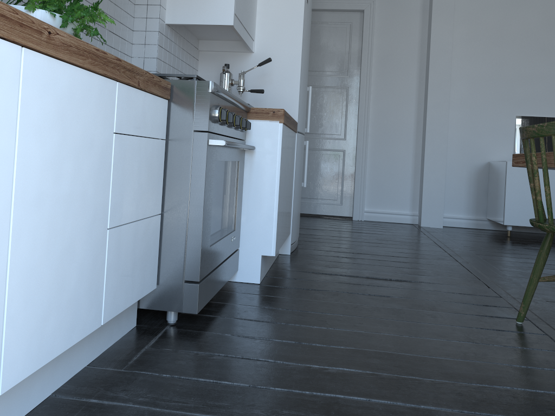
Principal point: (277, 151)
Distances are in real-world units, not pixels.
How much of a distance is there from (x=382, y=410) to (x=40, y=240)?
0.93 metres

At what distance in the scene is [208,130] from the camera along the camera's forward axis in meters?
1.71

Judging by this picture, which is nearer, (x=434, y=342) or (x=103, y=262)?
(x=103, y=262)

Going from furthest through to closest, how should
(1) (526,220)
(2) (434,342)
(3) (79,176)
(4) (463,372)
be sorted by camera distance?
(1) (526,220)
(2) (434,342)
(4) (463,372)
(3) (79,176)

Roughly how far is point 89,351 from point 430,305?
1.48 metres

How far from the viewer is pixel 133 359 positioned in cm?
143

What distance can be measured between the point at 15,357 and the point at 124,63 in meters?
0.77

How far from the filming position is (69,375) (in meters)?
1.28

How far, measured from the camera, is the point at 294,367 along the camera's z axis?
4.73 feet

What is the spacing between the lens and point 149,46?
2.53 m

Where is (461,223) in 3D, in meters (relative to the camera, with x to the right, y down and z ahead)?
(1.99, 0.79, 5.15)

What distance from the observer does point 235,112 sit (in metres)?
2.13

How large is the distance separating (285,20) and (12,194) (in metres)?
2.52

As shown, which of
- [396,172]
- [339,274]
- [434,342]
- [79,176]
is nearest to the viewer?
[79,176]

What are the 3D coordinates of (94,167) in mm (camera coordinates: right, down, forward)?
(-468, 41, 1220)

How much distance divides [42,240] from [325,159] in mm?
4535

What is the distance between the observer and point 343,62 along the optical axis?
5.43 m

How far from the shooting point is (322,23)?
5.47 m

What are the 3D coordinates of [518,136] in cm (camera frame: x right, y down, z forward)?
(258, -15, 510)

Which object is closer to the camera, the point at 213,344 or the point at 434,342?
the point at 213,344

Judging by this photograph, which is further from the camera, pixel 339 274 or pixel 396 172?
pixel 396 172

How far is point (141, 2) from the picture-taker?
8.35 ft

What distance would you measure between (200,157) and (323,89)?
12.8ft
